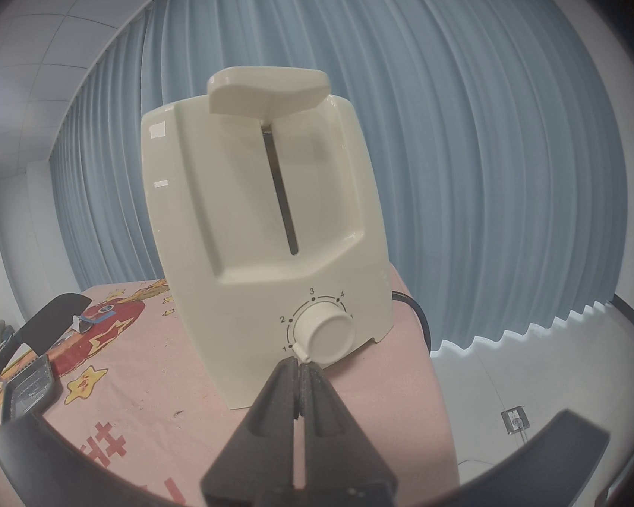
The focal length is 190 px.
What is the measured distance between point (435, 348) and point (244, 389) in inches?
44.42

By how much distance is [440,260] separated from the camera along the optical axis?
0.754 m

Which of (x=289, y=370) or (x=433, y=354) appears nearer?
(x=289, y=370)

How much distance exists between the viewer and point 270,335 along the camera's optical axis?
8.5 centimetres

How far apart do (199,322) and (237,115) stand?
0.090 meters

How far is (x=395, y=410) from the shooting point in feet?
0.255

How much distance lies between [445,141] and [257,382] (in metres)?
0.882

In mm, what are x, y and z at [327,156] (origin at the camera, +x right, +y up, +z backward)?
(6, 50, -95)

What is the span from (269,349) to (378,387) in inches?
2.59

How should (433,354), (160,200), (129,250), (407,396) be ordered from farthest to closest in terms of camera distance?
1. (129,250)
2. (433,354)
3. (407,396)
4. (160,200)

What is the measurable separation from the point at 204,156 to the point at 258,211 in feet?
0.108

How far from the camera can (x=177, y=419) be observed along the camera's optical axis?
7.5 cm

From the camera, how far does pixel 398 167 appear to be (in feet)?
2.213

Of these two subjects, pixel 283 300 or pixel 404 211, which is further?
pixel 404 211

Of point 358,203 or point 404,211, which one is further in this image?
point 404,211

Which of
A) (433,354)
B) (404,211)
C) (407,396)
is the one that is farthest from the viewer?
(433,354)

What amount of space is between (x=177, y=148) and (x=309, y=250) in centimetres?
7.5

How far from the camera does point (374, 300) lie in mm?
117

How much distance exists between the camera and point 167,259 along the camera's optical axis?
0.213 feet

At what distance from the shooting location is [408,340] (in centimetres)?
12.3

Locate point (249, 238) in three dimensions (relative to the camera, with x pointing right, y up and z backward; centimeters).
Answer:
(-2.9, 0.7, -8.1)

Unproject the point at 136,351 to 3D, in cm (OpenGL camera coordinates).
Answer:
(-19.1, -10.3, -13.9)

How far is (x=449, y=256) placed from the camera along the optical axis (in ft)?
2.408
